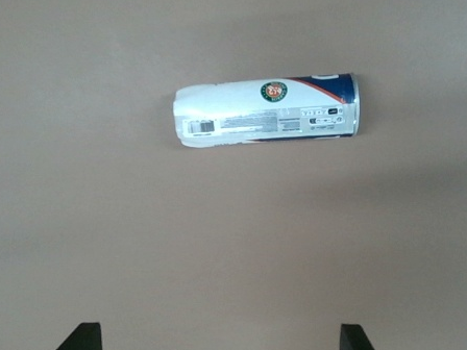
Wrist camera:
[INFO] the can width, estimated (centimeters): 6.9
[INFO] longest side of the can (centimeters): 20.8
